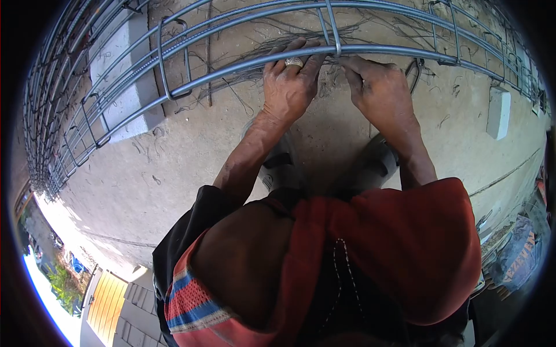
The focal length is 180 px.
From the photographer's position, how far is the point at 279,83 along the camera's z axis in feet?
0.665

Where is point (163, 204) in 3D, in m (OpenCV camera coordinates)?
(-0.447, 0.119, 0.541)

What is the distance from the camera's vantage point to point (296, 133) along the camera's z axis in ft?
1.308

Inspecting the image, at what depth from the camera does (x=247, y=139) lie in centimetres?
27.0

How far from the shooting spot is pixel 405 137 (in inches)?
6.78

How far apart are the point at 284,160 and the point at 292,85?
8.11 inches

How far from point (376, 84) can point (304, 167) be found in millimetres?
310

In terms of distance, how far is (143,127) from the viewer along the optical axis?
29.2 cm

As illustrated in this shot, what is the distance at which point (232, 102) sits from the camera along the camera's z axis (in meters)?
0.353

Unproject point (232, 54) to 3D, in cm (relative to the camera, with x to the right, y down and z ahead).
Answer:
(-10.6, -23.6, 29.2)

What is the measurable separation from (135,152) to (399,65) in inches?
29.79

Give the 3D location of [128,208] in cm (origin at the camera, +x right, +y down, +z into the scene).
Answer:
(-73.2, 17.3, 57.9)

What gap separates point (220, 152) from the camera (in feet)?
1.401

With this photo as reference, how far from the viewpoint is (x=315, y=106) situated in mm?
360

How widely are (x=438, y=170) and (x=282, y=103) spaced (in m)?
0.584

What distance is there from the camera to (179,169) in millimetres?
457
